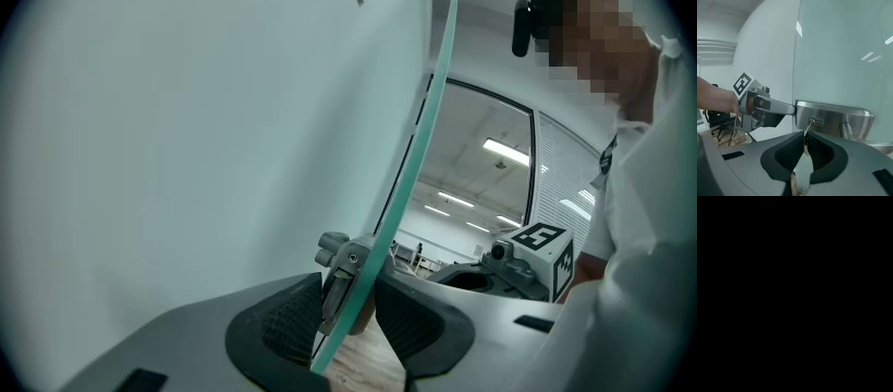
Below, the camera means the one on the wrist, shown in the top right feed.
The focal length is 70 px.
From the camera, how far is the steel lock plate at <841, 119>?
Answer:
About 12.4 cm
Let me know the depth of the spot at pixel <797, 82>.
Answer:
About 17.1 cm
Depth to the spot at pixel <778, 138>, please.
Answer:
About 7.9 cm
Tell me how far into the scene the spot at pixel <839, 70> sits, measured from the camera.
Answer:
About 11.8 cm
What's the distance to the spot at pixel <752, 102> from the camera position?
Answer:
About 13.5 cm
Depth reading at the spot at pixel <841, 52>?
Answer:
About 10.7 cm
